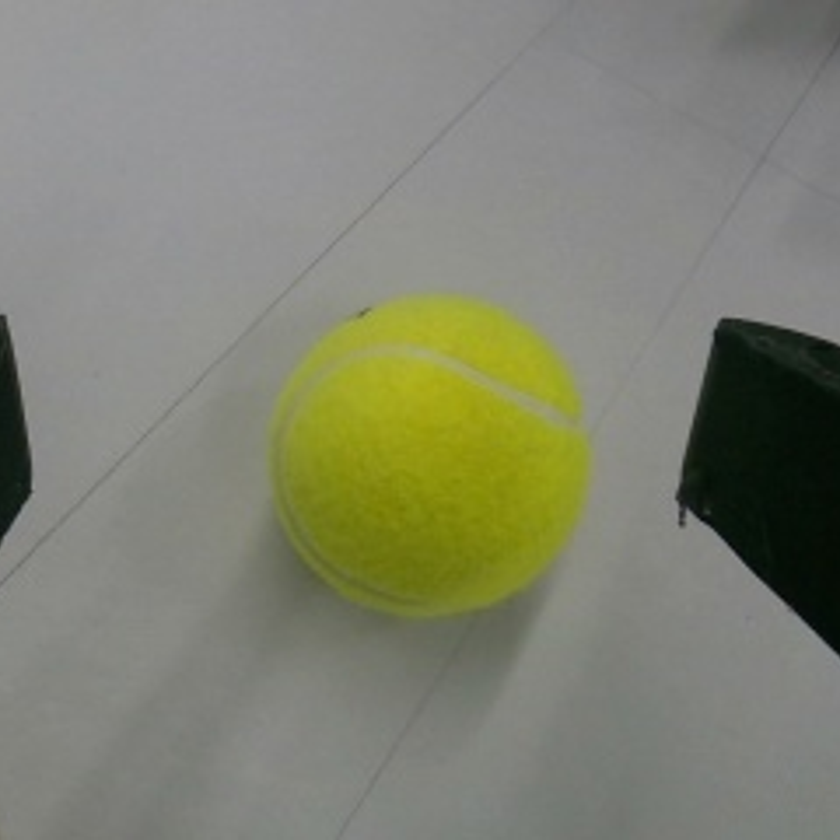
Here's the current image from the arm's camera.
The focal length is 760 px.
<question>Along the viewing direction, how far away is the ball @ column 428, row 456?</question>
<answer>~132 millimeters</answer>
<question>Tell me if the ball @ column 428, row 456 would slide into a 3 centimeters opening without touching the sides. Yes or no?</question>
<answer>no</answer>
